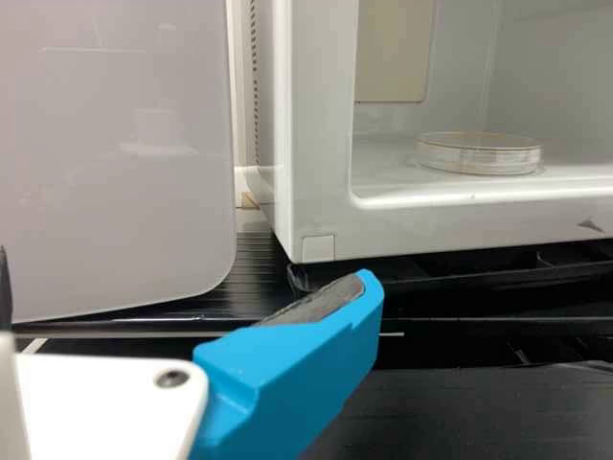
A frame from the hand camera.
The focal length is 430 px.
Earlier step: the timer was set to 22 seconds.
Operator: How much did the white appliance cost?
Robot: Can't tell from the photo
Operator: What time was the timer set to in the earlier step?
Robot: The timer was set to 22 seconds.
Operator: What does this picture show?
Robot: A blue and white gripper is in front of an open white appliance, resembling a microwave, with a shallow round dish inside and a dark surface below.
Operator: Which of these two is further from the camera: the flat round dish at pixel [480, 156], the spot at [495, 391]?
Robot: the flat round dish at pixel [480, 156]
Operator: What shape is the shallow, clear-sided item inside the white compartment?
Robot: Round and flat, like a disc
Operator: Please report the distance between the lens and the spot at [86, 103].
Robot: 19.5 centimetres
